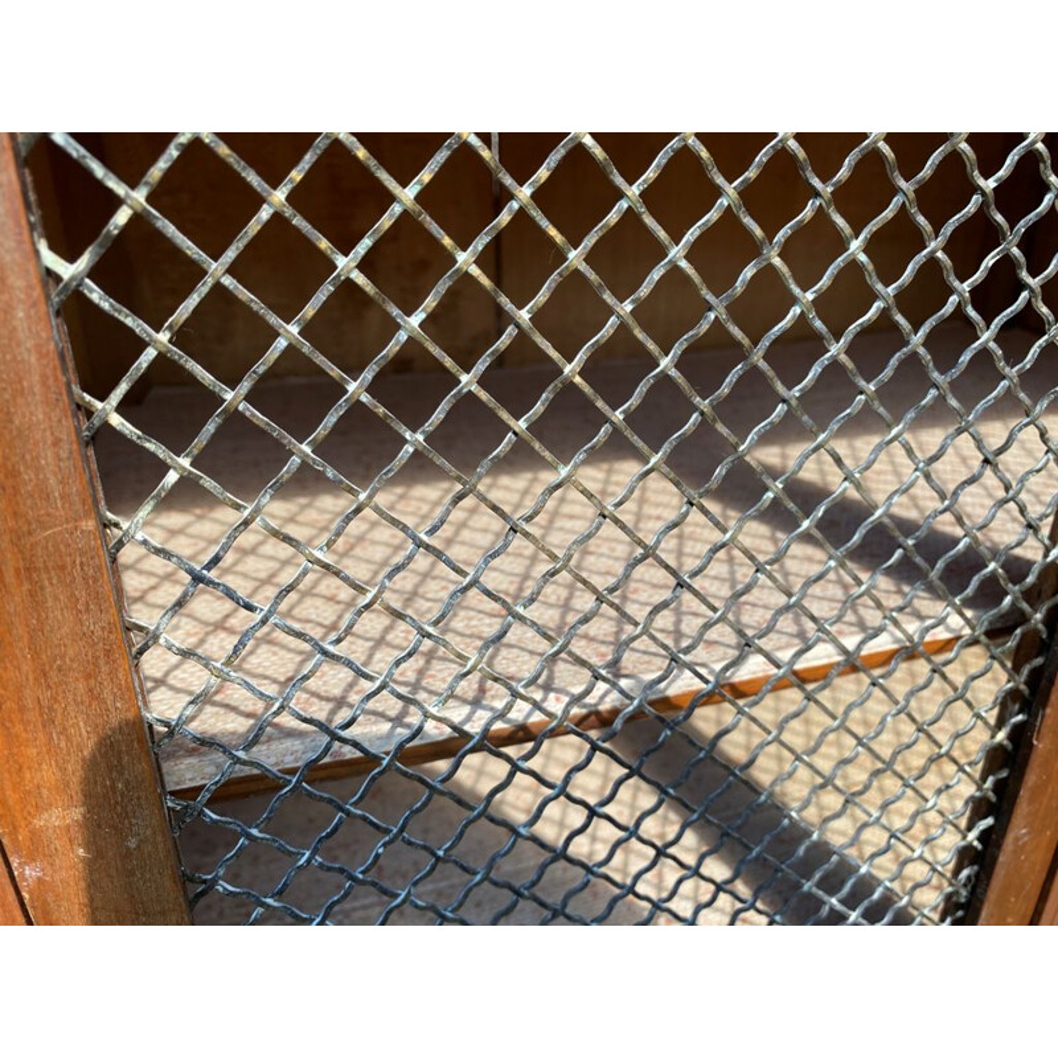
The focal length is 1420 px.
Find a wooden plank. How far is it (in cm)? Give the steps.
Position in the image: (570, 726)
Edge pixels: (179, 795), (956, 642)
Span in pixels = √((956 − 179)² + (795 − 642)²) = 792 px
True span ≈ 36.0 cm
Distance = focal length × true span ÷ span in pixels = 1420 × 36.0 ÷ 792 = 64.5 cm
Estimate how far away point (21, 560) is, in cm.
49.8
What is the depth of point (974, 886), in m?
0.762
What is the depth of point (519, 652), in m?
0.706
